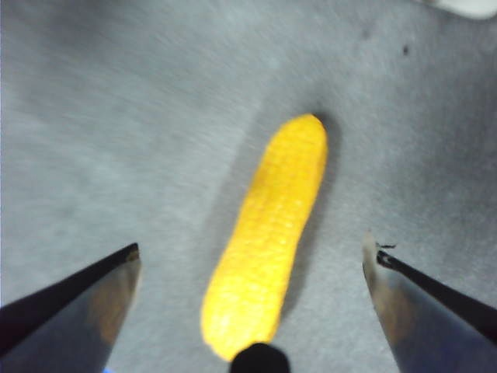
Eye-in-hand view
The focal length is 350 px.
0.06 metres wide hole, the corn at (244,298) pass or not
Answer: Yes.
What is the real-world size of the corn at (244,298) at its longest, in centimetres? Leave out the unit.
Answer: 13.1
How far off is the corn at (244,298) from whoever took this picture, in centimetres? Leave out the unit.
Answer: 17.4
